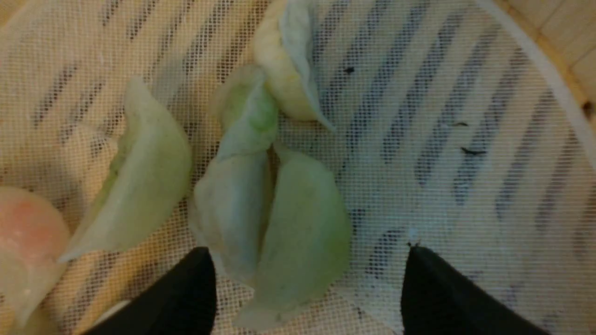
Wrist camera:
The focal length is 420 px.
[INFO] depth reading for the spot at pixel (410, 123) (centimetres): 15.9
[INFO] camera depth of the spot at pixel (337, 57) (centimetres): 16.4
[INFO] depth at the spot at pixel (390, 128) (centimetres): 15.8
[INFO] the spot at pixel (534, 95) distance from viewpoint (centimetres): 15.9
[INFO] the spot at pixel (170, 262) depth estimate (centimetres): 14.7
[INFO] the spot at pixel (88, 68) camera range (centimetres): 16.1
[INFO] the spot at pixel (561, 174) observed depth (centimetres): 15.3
